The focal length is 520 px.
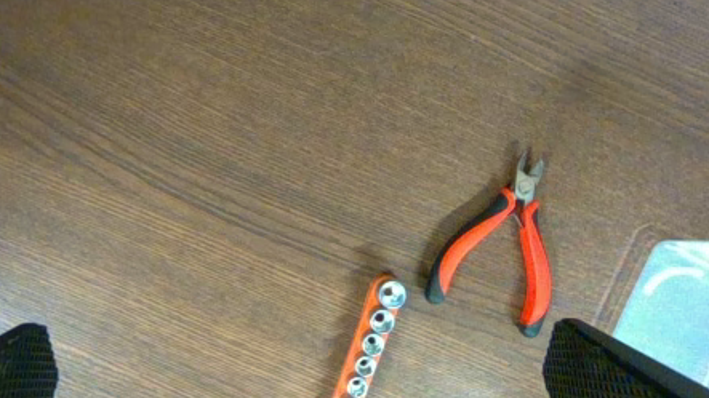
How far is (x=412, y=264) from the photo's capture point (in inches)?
12.95

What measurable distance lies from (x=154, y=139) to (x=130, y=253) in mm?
71

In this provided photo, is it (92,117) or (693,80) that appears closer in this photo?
(92,117)

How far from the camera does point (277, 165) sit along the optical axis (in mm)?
319

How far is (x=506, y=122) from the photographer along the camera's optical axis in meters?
0.34

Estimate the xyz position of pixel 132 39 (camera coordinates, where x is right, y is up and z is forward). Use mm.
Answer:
(-140, 100, 309)

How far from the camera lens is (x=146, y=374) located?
30.8cm

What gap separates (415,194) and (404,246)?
0.110 feet

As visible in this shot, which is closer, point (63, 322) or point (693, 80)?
point (63, 322)

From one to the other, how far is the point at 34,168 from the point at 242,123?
0.13m

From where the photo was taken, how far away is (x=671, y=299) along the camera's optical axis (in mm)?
349

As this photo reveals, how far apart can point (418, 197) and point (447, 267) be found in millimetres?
46

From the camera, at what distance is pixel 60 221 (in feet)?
0.99

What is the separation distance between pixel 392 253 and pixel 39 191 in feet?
0.72

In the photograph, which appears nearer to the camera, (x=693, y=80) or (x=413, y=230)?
(x=413, y=230)

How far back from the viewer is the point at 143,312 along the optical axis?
1.010 feet

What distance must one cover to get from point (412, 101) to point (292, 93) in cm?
7.6

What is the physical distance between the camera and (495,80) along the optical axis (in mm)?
338

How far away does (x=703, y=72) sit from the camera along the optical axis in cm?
35.5

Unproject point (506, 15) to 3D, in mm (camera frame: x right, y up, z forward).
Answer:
(98, 120, 340)

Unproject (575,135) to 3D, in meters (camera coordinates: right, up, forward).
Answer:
(0.140, 0.041, 0.344)
